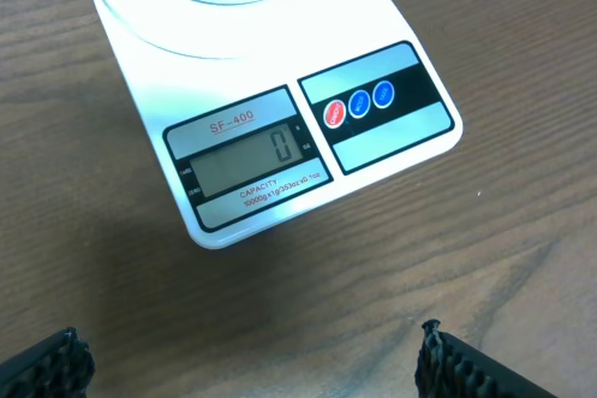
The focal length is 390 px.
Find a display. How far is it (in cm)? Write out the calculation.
Location: (226, 167)
Edges: (197, 179), (295, 140)
Apparent span = sqrt((295 - 197)^2 + (179 - 140)^2) = 105 px
Real span ≈ 5.1 cm
Distance = focal length * real span / apparent span = 390 * 5.1 / 105 = 18.9 cm
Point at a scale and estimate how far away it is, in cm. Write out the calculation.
Location: (293, 101)
Edges: (145, 129), (404, 20)
Apparent span = sqrt((404 - 145)^2 + (129 - 20)^2) = 281 px
Real span ≈ 15.1 cm
Distance = focal length * real span / apparent span = 390 * 15.1 / 281 = 21.0 cm
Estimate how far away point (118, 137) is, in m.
0.210
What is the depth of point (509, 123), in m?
0.220
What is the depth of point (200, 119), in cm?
19.1
